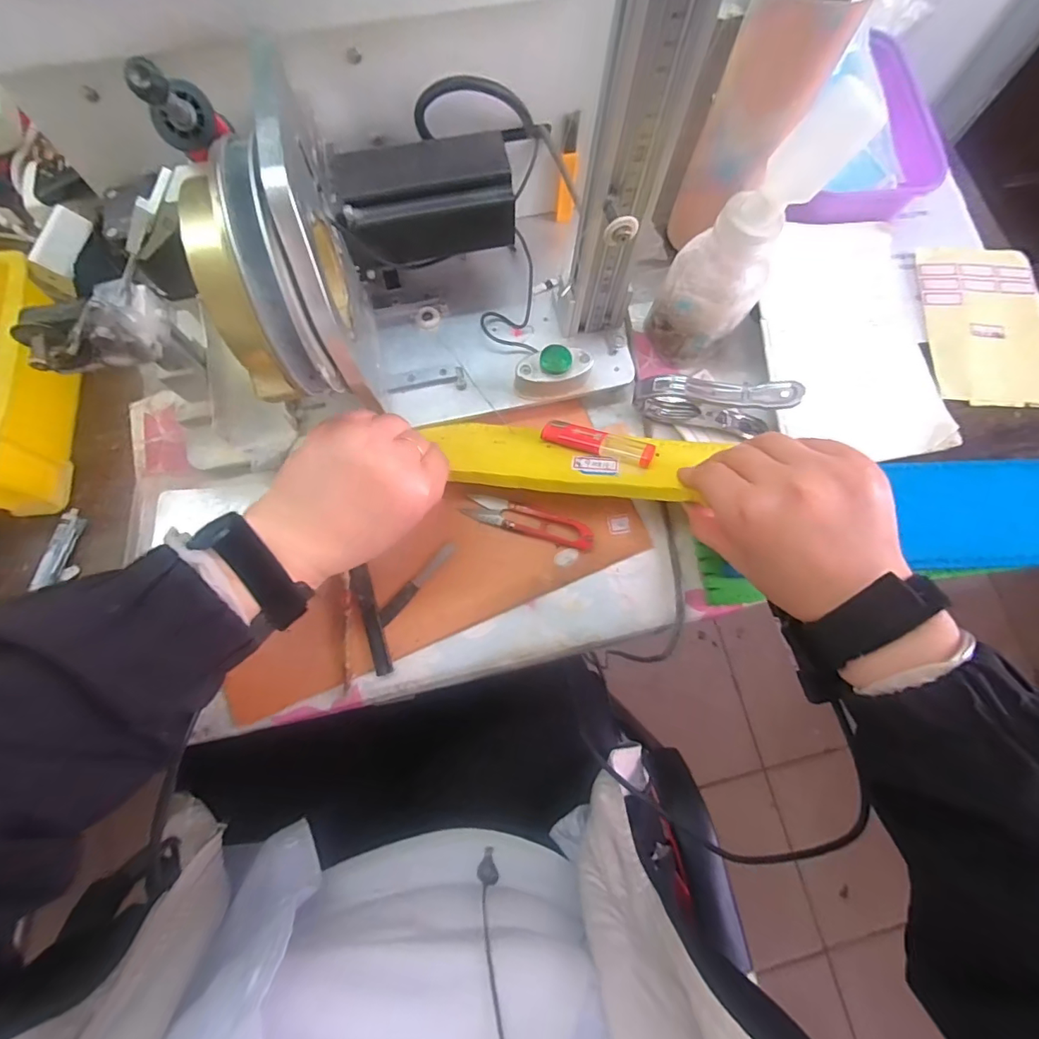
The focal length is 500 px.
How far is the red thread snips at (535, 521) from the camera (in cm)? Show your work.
Edge pixels: (465, 505), (594, 540)
True size ~ 10.3 cm
Size in the image = sqrt((594 - 465)**2 + (540 - 505)**2) = 134 px
Distance from the camera = focal length * true size / size in the image = 500 * 10.3 / 134 = 38.4 cm
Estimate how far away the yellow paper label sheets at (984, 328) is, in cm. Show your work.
Edge pixels: (976, 249), (976, 406)
True size ~ 13.5 cm
Size in the image = 406 - 249 = 157 px
Distance from the camera = focal length * true size / size in the image = 500 * 13.5 / 157 = 43.0 cm
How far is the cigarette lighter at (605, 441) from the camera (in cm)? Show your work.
Edge pixels: (542, 428), (655, 456)
True size ~ 8.7 cm
Size in the image = sqrt((655 - 542)**2 + (456 - 428)**2) = 116 px
Distance from the camera = focal length * true size / size in the image = 500 * 8.7 / 116 = 37.5 cm
